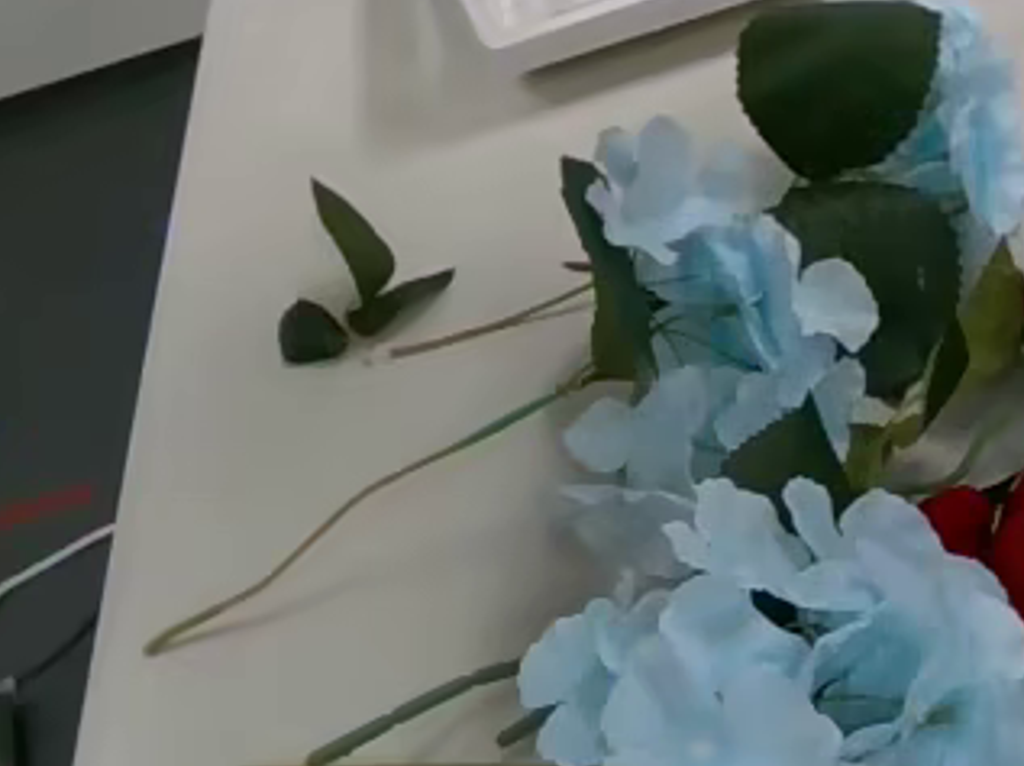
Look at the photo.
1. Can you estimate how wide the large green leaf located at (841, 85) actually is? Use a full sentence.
The real width of the large green leaf located at (841, 85) is roughly 3 in.
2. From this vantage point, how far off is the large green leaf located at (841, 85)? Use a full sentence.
In this image, the depth of the large green leaf located at (841, 85) is roughly 19 in.
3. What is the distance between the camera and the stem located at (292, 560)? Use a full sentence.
The camera sees the stem located at (292, 560) at a depth of 21 in.
